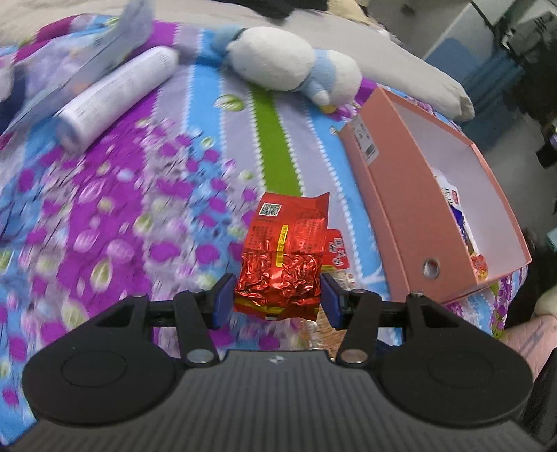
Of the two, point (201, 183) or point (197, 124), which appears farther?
point (197, 124)

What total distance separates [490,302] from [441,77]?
95.0cm

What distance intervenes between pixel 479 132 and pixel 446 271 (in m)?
2.472

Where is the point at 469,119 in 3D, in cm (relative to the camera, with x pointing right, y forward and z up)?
(95.1, 96.9, 49.5)

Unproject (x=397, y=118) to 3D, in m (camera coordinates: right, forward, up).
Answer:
(0.157, 0.301, 0.133)

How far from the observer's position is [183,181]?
0.876 ft

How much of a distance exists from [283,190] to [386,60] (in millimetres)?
649

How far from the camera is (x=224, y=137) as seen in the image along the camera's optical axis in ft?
1.042

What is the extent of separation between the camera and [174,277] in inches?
8.18

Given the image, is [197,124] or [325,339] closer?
[325,339]

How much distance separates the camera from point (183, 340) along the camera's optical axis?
0.218 ft

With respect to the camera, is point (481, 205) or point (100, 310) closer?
point (100, 310)

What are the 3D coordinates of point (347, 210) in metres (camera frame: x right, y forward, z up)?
(0.090, 0.336, 0.012)

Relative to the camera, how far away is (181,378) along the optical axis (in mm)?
51

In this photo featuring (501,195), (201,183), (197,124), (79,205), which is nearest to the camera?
(79,205)

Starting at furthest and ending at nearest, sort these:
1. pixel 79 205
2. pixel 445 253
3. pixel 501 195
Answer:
pixel 501 195 > pixel 445 253 > pixel 79 205

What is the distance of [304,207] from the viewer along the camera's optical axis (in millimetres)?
188

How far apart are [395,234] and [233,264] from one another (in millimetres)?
200

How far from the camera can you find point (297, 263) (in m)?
0.157

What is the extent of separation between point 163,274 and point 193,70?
33.1 centimetres

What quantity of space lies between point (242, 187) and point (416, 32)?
222.1 cm

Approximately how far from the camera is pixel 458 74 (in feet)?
4.254

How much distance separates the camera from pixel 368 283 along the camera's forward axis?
0.296 metres
